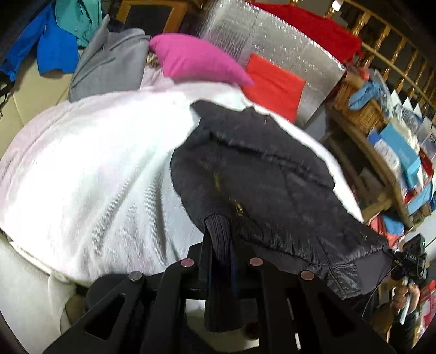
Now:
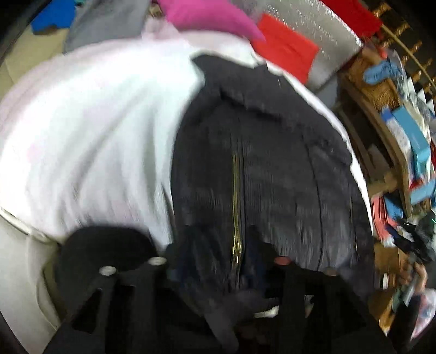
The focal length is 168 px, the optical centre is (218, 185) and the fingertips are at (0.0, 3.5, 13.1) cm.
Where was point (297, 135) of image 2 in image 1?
[275, 165]
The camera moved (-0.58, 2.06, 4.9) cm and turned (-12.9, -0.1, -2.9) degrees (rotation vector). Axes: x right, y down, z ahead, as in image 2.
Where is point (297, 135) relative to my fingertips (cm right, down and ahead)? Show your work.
Match in image 1: (275, 165)
Lens distortion: too large to triangulate
Depth ≈ 29.1 cm
Right of the camera ≈ 15.4 cm
Down from the camera ≈ -9.9 cm
From the fingertips = (right, down, depth) - fingertips = (15.4, -9.9, 29.1) - (0.0, 3.5, 13.1) = (15.4, -13.4, 16.0) cm
Would closing now pinch that exact spot? no
